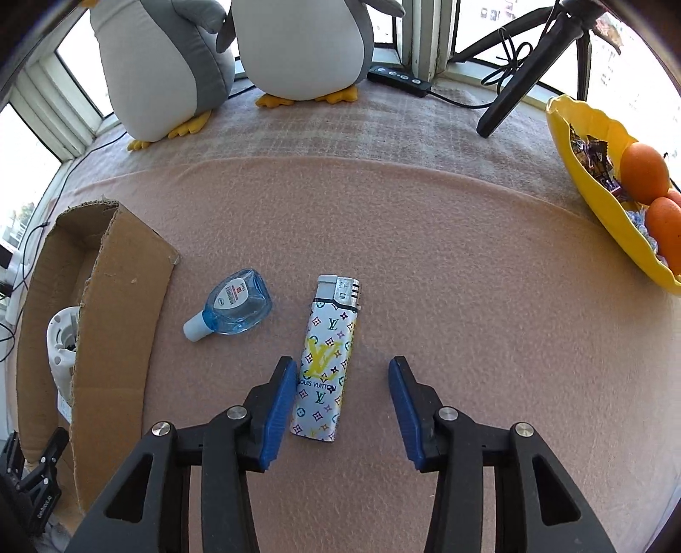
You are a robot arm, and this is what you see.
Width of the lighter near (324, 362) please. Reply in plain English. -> Side to side, the width of the lighter near (324, 362) is about 22 millimetres.
